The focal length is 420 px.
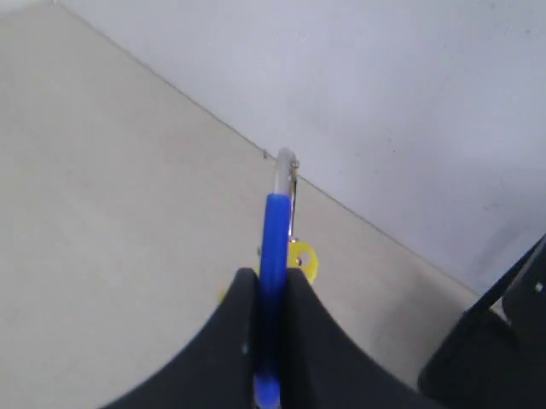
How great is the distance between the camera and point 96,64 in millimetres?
661

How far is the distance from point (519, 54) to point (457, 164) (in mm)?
113

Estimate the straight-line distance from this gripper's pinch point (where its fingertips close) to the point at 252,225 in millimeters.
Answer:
374

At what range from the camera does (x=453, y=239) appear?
445mm

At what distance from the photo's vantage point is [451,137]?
38.3cm

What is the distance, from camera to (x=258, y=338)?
0.08 meters

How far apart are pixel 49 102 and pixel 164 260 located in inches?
12.14

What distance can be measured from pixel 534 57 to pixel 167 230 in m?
0.38

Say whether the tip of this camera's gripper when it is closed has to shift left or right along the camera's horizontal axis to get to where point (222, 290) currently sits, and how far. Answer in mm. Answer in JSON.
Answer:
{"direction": "left", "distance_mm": 50}

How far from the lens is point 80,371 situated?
363mm

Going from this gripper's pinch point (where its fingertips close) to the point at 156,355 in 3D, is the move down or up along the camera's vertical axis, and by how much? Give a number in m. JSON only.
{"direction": "down", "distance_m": 0.120}

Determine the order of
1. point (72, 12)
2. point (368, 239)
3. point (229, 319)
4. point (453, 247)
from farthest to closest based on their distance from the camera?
point (72, 12)
point (368, 239)
point (453, 247)
point (229, 319)

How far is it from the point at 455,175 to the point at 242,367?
378mm

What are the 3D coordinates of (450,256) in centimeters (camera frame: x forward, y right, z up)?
(46.3, 19.5, -7.7)

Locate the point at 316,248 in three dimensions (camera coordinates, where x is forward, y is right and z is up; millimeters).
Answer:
(483, 51, -71)

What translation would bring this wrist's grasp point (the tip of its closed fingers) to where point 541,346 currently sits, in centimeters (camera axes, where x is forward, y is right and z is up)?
(12.1, 15.4, -5.9)

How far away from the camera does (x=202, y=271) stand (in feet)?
1.45

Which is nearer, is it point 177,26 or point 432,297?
point 432,297

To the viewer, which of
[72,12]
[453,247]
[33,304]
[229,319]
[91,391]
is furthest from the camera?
[72,12]

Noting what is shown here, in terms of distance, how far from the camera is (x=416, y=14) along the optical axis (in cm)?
34.5

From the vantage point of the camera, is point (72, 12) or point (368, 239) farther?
point (72, 12)

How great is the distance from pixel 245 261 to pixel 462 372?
233mm

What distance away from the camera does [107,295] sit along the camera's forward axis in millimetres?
411

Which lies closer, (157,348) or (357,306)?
(157,348)

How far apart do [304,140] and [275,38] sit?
124mm

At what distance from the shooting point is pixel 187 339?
1.288 feet

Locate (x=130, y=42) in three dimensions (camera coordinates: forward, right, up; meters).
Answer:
(0.671, -0.224, 0.230)
